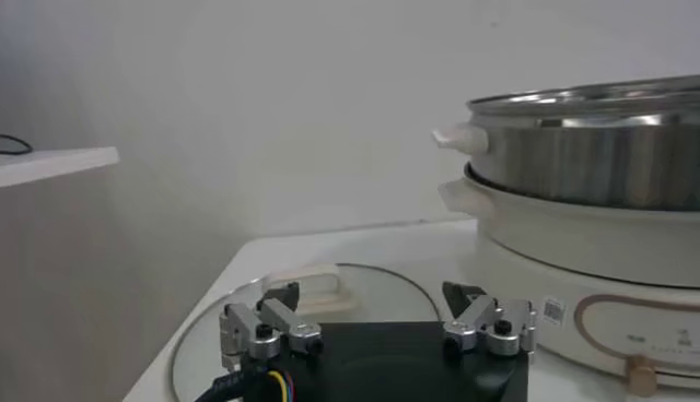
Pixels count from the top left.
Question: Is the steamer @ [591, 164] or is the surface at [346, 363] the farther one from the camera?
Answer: The steamer @ [591, 164] is further.

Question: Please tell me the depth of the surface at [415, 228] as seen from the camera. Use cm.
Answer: Roughly 64.2 cm from the viewpoint.

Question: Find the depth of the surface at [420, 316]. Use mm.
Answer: About 395 mm.

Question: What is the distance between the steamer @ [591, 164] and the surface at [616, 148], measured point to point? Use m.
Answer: About 0.018 m apart.

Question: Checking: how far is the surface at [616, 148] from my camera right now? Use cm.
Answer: Estimated at 23.5 cm.

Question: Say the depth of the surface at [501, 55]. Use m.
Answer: Estimated at 0.580 m.

